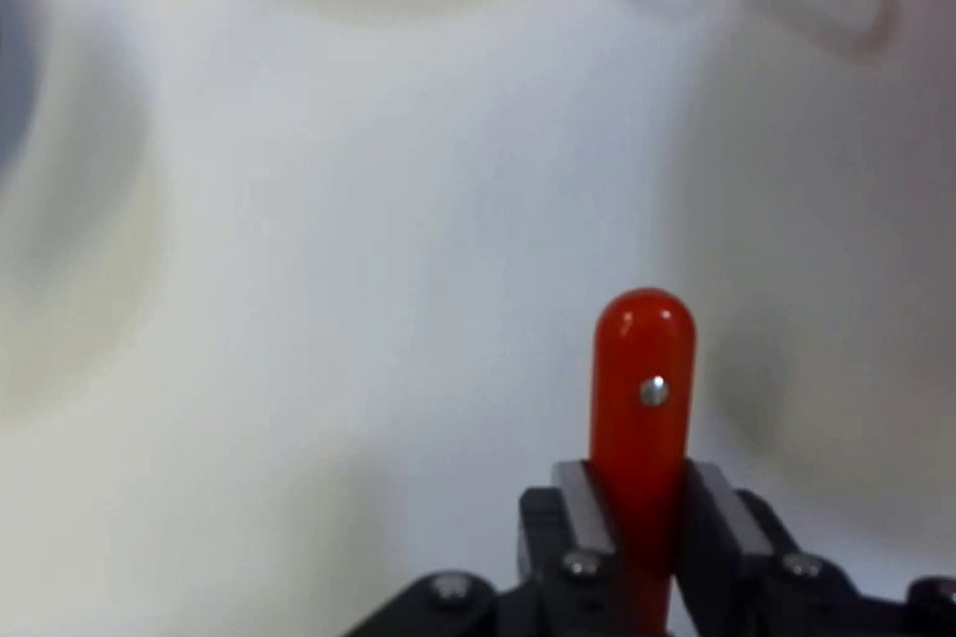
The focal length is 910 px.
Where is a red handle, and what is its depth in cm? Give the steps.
Location: (644, 364)
Edge pixels: (589, 452), (683, 459)
Size in the image = sqrt((683 - 589)^2 + (459 - 452)^2) = 94 px
Actual size: about 1.7 cm
Depth = focal length * actual size / size in the image = 910 * 1.7 / 94 = 16.5 cm
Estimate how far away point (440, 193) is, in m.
0.206
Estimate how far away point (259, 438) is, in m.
0.215
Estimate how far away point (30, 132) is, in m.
0.200
